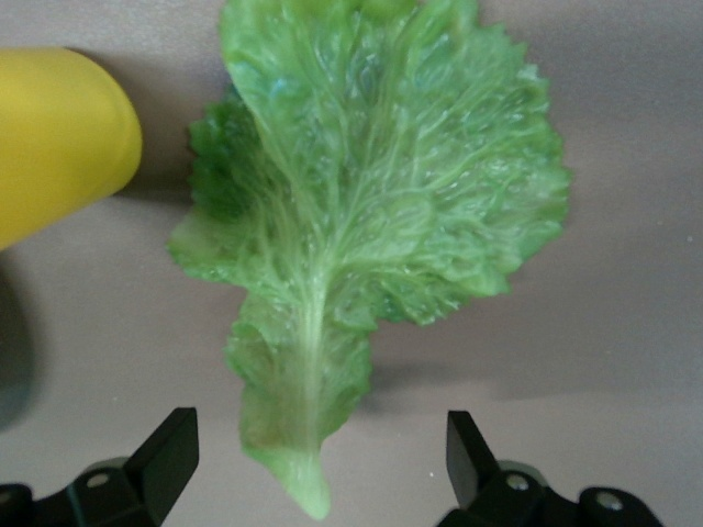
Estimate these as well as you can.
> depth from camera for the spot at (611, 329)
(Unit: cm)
15.6 centimetres
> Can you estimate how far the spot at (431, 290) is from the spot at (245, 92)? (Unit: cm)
9.0 centimetres
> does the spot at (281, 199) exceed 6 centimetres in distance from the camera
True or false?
true
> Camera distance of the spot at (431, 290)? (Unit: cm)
15.4 centimetres
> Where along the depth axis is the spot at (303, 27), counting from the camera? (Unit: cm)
10.8 centimetres
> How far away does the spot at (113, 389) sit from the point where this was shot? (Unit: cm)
19.9 centimetres
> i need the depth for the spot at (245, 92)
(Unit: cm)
10.6 centimetres
